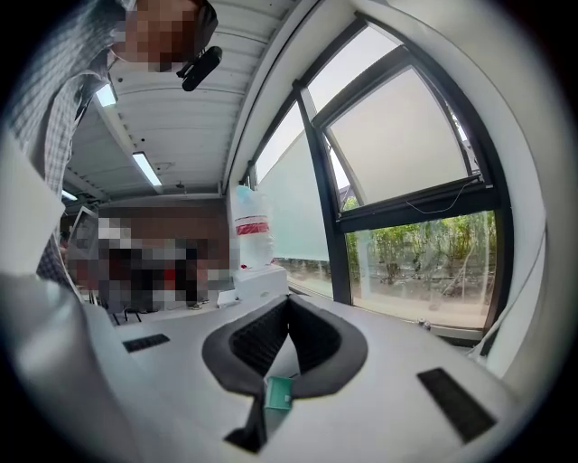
the surface at (391, 201) observed depth: 56.3 cm
camera distance the surface at (210, 199) minus the surface at (259, 199): 272.9 cm
farthest of the surface at (384, 196) and the surface at (184, 188): the surface at (184, 188)
the surface at (330, 296) camera range: 110.4 cm
estimated depth of the surface at (246, 318): 7.2 cm
estimated 3D distance, the surface at (210, 199) to the surface at (259, 199): 346.1 cm
